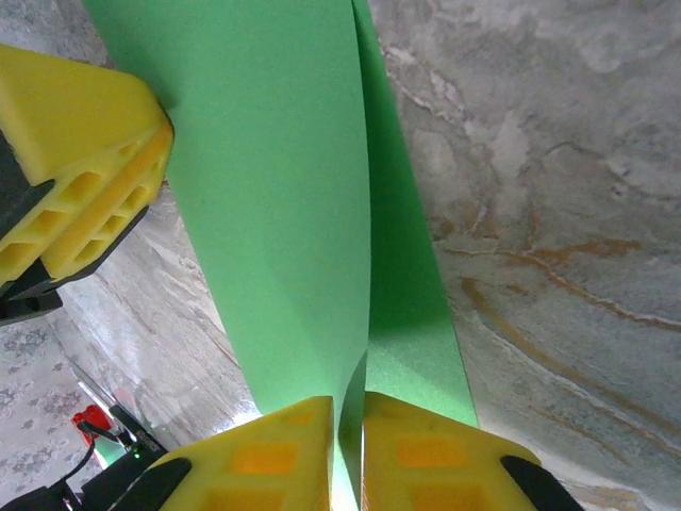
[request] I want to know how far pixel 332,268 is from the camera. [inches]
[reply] 4.1 inches.
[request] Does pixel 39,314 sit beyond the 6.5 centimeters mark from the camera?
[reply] Yes.
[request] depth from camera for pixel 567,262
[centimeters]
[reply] 6.6 centimeters.
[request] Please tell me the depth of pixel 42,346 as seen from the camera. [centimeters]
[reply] 58.9 centimeters.
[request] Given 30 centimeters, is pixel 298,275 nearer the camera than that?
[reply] Yes.
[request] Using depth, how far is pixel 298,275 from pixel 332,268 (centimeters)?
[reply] 1.5 centimeters.
